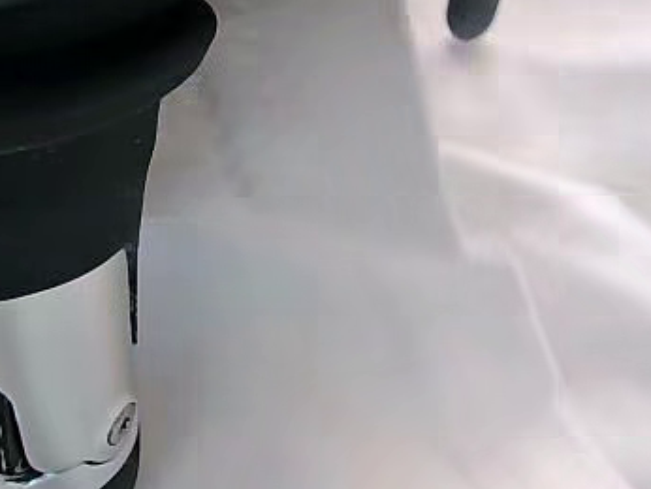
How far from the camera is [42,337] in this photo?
8.0 cm

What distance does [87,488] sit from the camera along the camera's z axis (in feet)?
0.335

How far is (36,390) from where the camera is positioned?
0.085 metres

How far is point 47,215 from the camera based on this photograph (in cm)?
6.8

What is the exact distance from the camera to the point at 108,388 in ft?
0.311

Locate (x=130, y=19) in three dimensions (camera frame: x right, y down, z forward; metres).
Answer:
(-0.021, -0.024, 0.061)

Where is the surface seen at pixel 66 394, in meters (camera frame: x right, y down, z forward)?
(-0.039, 0.022, 0.089)

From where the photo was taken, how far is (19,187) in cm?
6.4

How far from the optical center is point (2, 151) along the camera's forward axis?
56mm

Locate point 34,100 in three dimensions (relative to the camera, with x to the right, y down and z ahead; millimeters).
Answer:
(-28, -14, 56)

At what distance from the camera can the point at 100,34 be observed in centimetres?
6.0

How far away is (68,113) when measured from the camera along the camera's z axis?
5.8 centimetres
